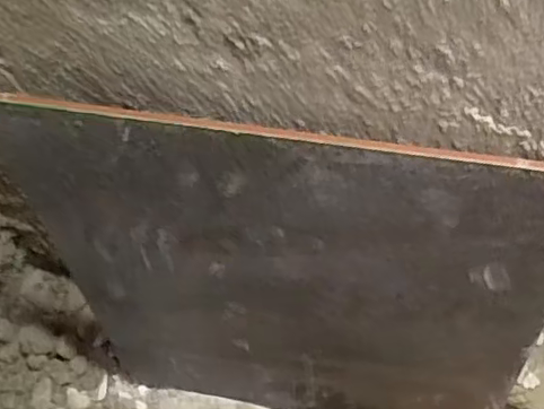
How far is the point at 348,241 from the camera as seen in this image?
0.45 meters

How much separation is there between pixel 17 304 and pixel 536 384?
615mm

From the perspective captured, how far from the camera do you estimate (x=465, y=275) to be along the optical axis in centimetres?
44.3

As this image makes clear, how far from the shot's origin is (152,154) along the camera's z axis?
43.1cm

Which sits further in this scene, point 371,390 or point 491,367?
point 371,390

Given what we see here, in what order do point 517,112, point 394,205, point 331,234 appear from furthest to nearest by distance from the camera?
point 331,234
point 394,205
point 517,112

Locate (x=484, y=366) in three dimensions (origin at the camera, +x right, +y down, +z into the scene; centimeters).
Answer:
(18.2, 13.8, 52.9)

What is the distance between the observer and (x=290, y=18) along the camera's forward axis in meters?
0.36

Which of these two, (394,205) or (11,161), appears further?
(11,161)

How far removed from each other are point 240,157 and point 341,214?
0.07 m

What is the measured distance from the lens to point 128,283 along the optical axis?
1.871 feet

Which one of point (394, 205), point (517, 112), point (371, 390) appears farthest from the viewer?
point (371, 390)

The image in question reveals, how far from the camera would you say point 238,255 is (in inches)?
19.40

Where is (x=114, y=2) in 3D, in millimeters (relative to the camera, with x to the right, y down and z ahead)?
(-90, -114, 405)

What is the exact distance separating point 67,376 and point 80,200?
370 millimetres

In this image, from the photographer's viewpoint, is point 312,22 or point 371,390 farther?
point 371,390

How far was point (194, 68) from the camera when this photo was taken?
16.63 inches

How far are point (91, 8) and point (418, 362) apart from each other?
0.37m

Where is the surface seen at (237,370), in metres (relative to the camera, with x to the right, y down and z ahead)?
(-0.035, 0.170, 0.648)

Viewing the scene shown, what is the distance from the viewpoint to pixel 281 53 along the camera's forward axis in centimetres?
38.3

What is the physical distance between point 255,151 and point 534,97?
164 millimetres

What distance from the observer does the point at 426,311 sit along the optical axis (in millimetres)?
485

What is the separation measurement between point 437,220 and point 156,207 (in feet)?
0.65
